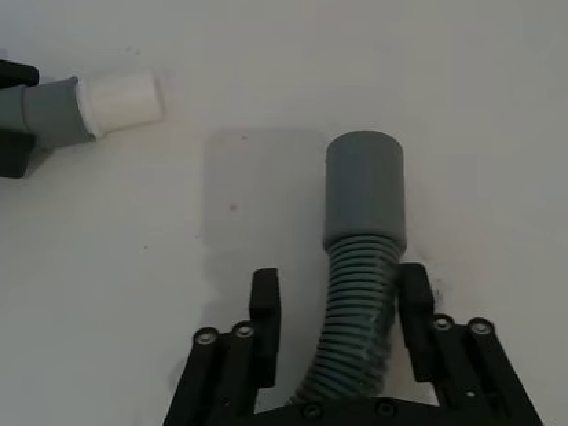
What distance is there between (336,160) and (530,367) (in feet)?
0.281

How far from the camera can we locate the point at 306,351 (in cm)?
17.1

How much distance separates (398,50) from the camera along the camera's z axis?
0.218 meters

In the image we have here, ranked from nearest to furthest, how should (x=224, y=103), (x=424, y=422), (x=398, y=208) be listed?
(x=424, y=422)
(x=398, y=208)
(x=224, y=103)

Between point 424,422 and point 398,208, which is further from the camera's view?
point 398,208

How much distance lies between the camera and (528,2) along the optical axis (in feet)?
0.724

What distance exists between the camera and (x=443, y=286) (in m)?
0.173

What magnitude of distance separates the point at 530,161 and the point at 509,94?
31 millimetres

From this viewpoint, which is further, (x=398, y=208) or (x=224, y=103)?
(x=224, y=103)

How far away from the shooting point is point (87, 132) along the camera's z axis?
202mm

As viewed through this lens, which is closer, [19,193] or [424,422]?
[424,422]

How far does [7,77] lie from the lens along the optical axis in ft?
0.635

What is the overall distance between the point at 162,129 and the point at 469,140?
11.7 centimetres

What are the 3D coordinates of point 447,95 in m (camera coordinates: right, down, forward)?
(0.064, -0.046, 0.204)

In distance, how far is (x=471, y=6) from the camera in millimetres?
223

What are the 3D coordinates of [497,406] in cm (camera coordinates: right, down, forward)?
(5.0, 4.5, 12.5)

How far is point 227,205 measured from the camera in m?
0.195

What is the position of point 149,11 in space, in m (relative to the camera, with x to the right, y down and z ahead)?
(-0.061, -0.091, 0.243)

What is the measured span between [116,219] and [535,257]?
14.5 centimetres

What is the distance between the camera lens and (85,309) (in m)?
0.184

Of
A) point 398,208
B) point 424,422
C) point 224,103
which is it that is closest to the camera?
point 424,422

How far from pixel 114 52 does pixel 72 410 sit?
0.145 metres

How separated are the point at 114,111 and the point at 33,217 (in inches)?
1.89
